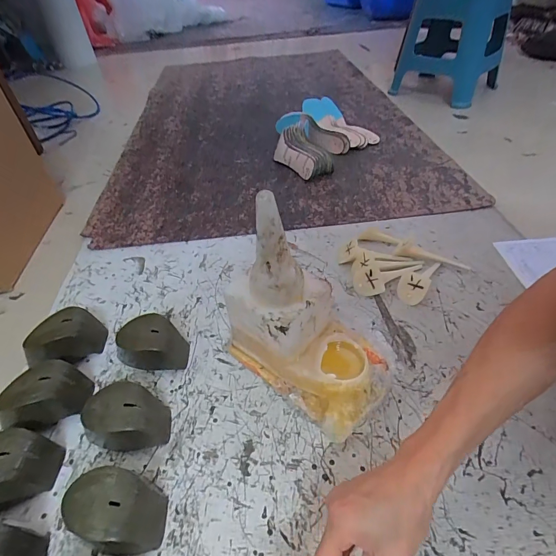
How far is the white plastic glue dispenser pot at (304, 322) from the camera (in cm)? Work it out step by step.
Edges: (255, 197), (384, 393)
Real span ≈ 29.3 cm
Span in the image = √((384 − 255)² + (393 − 197)²) = 235 px
Focal length ≈ 350 px
Depth = focal length × real span ÷ span in the image = 350 × 29.3 ÷ 235 = 43.6 cm
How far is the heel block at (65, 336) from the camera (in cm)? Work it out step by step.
Edges: (25, 356), (104, 325)
Real span ≈ 12.9 cm
Span in the image = √((104 − 25)² + (356 − 325)²) = 85 px
Depth = focal length × real span ÷ span in the image = 350 × 12.9 ÷ 85 = 53.1 cm
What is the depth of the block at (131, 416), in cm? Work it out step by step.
Edges: (80, 418), (171, 418)
Real span ≈ 11.4 cm
Span in the image = 171 − 80 = 91 px
Depth = focal length × real span ÷ span in the image = 350 × 11.4 ÷ 91 = 43.8 cm
